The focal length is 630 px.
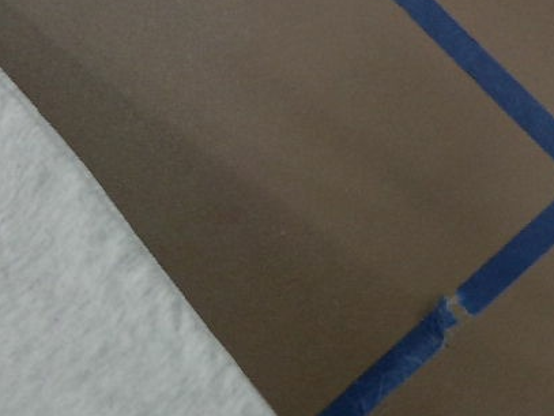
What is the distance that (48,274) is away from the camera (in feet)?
0.637

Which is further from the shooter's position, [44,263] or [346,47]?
[346,47]

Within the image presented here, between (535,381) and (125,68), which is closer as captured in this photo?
(535,381)

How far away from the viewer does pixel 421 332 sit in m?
0.201

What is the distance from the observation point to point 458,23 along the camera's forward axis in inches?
8.37

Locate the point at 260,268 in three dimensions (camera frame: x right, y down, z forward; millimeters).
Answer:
(-5, 20, 207)

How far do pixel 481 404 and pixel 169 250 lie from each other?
0.361 feet

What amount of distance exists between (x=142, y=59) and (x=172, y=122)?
0.026 metres

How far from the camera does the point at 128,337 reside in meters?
0.189

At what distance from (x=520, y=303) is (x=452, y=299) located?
0.021 m

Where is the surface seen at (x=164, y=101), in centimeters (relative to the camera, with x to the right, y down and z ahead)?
(-3.9, -3.7, 21.7)

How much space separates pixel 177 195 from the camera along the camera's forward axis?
0.213 meters

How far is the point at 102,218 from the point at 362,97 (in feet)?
0.309

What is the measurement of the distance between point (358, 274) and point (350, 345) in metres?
0.023

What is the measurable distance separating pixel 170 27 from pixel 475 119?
0.109m

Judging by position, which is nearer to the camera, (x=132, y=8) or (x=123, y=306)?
(x=123, y=306)

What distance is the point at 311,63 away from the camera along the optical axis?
21.5cm

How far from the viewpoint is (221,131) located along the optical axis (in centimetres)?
21.4

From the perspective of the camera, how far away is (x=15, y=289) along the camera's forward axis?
7.67 inches

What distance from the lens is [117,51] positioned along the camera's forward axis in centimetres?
22.1

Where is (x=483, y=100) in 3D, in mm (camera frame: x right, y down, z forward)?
(68, -35, 209)
